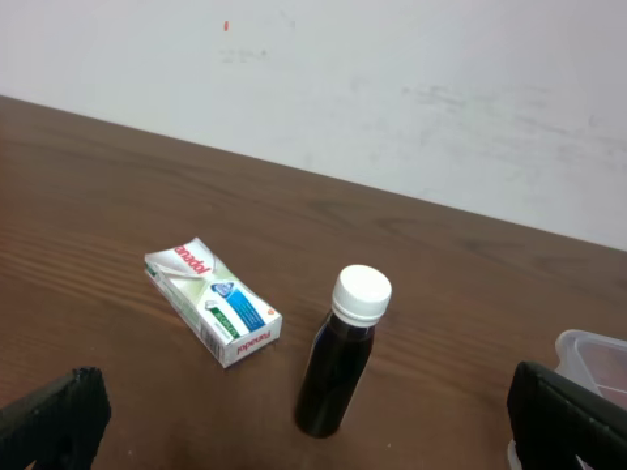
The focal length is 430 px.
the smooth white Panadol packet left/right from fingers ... left: 45 mm
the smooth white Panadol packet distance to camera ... 295 mm
